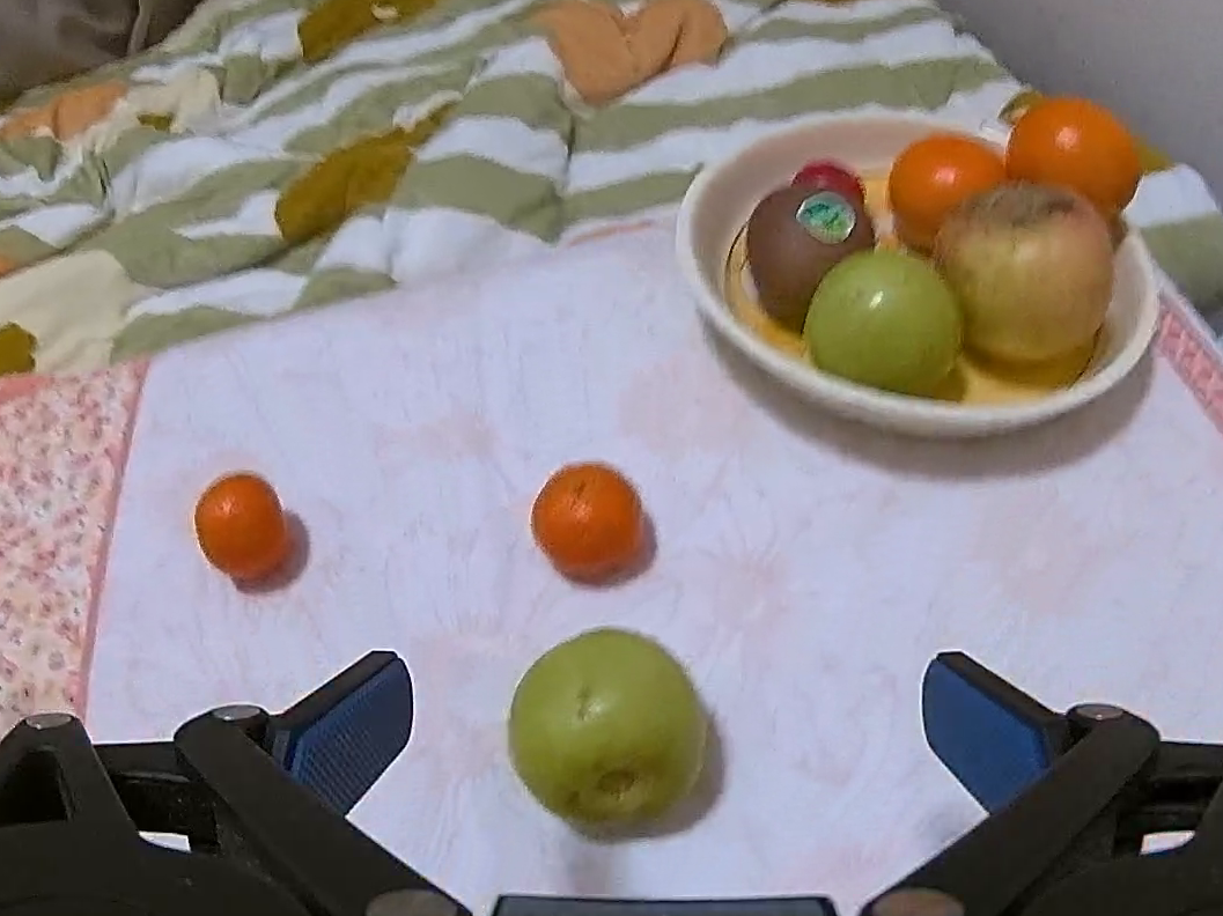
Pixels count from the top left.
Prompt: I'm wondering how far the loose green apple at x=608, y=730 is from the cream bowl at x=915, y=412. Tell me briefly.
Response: Close to 5.7 inches.

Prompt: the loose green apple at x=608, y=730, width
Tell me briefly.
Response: About 2.1 inches.

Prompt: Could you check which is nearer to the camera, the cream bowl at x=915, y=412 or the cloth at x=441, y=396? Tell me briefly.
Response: The nearer one is the cream bowl.

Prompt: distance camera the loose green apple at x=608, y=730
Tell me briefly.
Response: Its depth is about 8.1 inches.

